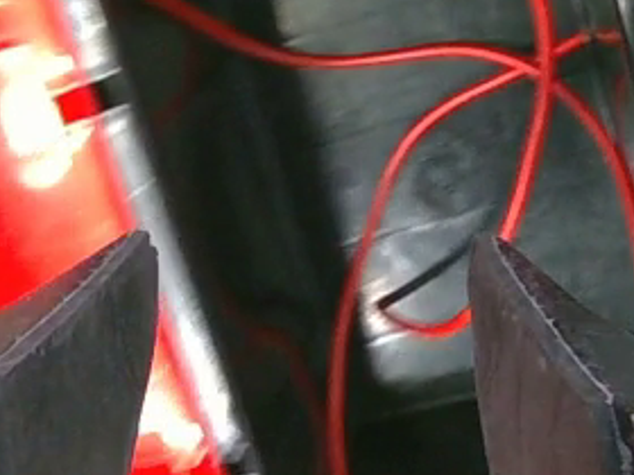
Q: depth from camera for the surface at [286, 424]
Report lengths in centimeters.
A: about 22.9 cm
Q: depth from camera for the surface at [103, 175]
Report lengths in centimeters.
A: about 19.6 cm
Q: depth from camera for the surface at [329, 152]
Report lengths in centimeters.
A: about 26.3 cm
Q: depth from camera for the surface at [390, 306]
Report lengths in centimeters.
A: about 27.3 cm
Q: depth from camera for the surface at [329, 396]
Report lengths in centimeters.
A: about 26.3 cm
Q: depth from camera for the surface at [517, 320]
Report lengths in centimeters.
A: about 10.8 cm
